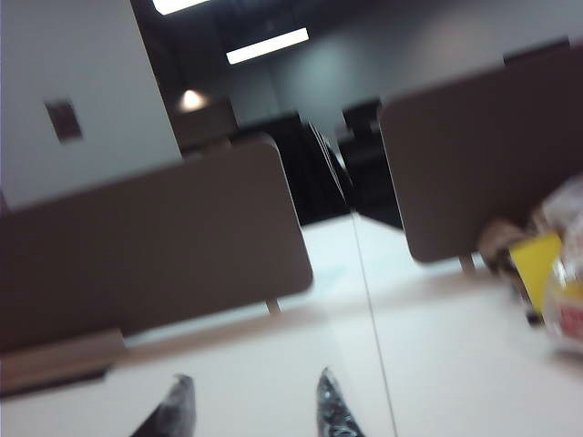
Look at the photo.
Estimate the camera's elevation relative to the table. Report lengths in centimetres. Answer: 32.9
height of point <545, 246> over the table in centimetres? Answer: 8.1
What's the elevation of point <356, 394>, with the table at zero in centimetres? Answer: 0.0
